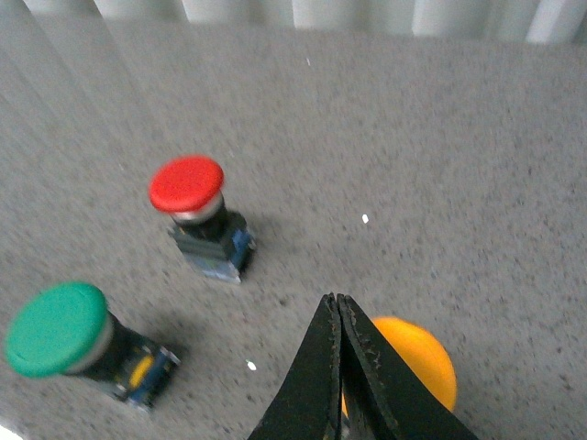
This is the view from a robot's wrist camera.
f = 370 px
Compute the depth of pixel [456, 90] in camera coordinates. Reply in plain English.

It's about 332 mm away.

camera to pixel [294, 126] distance pls
Reply in plain English.

It's roughly 329 mm from the lens.

In three-dimensional space, how far apart are pixel [221, 130] and pixel [220, 354]? Reply in plain English.

Roughly 210 mm in a straight line.

